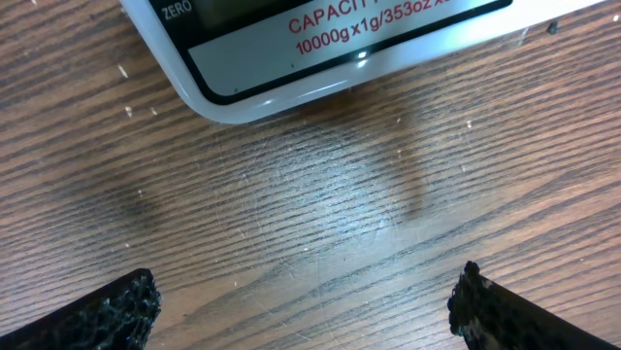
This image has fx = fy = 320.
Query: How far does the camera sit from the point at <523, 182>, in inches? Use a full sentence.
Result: In camera coordinates, the point at <523, 182> has a depth of 4.2 inches.
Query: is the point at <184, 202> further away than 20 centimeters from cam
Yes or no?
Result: No
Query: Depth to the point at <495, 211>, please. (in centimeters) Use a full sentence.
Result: The camera sees the point at <495, 211> at a depth of 11.3 centimeters.
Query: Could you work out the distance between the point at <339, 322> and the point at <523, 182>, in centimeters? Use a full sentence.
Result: From the point at <339, 322> to the point at <523, 182> it is 9.4 centimeters.
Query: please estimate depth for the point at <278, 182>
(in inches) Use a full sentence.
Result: Seen from the camera, the point at <278, 182> lies at a depth of 4.0 inches.
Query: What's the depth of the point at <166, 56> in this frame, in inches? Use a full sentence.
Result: The camera sees the point at <166, 56> at a depth of 2.6 inches.
